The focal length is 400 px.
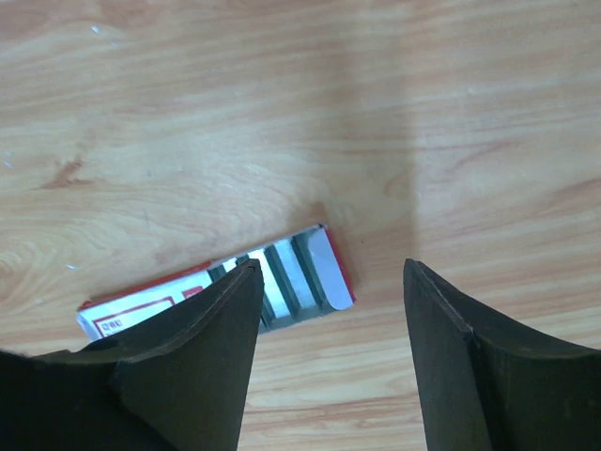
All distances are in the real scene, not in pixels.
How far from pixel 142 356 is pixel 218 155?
4.74 inches

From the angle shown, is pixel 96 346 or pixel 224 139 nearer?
pixel 96 346

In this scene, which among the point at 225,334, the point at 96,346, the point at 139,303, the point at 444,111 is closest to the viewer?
the point at 96,346

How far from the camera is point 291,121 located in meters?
0.166

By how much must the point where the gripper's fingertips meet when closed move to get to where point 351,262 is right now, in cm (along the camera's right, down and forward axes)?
(1.7, 0.0, 3.2)

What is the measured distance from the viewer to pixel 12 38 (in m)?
0.171

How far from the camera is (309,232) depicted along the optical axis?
0.574 ft

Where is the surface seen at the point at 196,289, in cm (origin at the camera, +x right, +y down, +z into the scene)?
(-4.5, 2.8, 18.2)

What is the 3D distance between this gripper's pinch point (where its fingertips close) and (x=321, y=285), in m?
0.032

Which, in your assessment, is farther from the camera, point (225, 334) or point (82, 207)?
point (82, 207)

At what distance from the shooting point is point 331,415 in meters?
0.208

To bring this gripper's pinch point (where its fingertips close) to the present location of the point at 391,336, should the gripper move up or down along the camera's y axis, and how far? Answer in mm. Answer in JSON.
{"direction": "down", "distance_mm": 36}

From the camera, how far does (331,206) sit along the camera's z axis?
6.88 inches

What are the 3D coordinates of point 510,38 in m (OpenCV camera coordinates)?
(0.080, -0.072, 0.147)

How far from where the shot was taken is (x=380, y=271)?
0.593 ft

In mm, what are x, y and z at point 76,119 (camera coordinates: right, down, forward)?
(-94, -45, 178)

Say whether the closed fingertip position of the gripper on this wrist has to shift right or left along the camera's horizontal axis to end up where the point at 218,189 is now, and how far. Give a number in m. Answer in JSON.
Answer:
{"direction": "left", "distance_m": 0.042}

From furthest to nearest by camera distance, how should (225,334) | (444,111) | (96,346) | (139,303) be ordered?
(139,303) → (444,111) → (225,334) → (96,346)

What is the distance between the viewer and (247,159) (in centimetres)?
17.3

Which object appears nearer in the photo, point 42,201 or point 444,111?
point 444,111

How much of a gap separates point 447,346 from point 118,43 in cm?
16.5

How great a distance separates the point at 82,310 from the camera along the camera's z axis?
0.194 metres

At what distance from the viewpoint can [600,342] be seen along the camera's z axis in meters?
0.178

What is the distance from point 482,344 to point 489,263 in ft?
0.377

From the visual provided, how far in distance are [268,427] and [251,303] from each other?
118 millimetres

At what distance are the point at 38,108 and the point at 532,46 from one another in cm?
20.3

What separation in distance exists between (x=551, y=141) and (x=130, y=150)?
177mm
